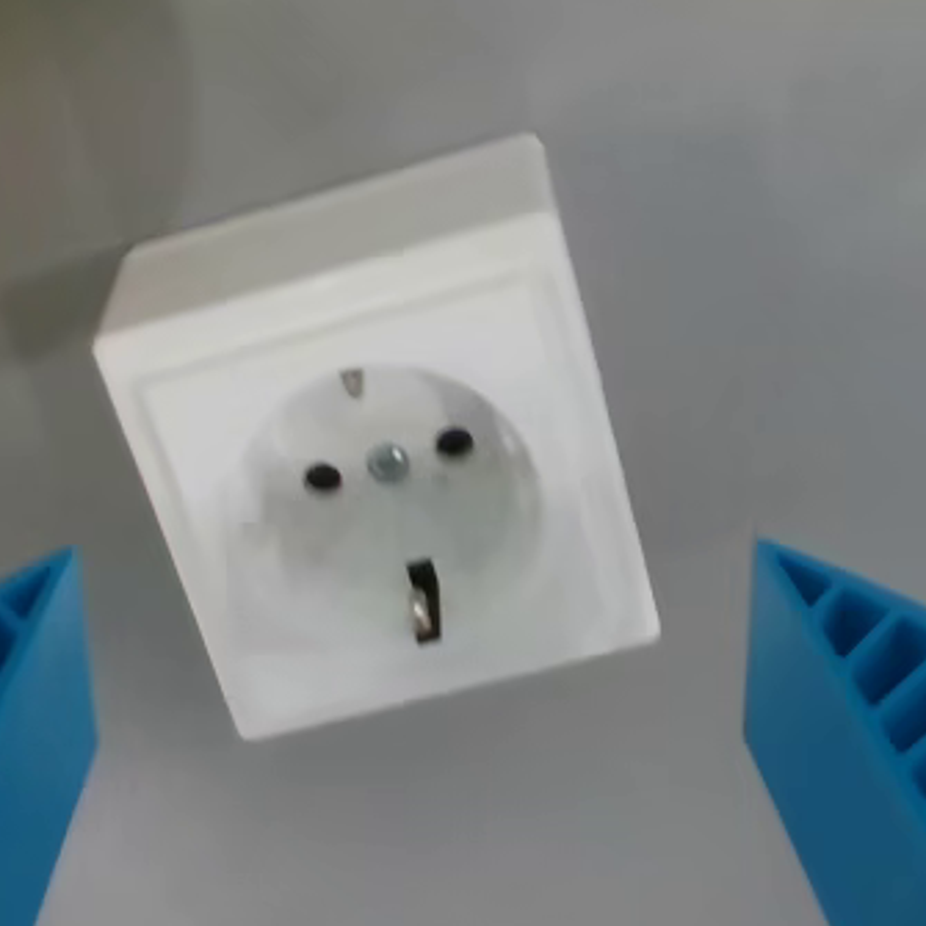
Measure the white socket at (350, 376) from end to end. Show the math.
Physical span: about 7.4 cm
Edge pixels: (306, 200), (430, 696)
Span in pixels = sqrt((430 - 306)^2 + (696 - 200)^2) = 511 px
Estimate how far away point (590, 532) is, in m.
0.219
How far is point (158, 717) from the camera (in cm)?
28.7
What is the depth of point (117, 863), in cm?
29.9
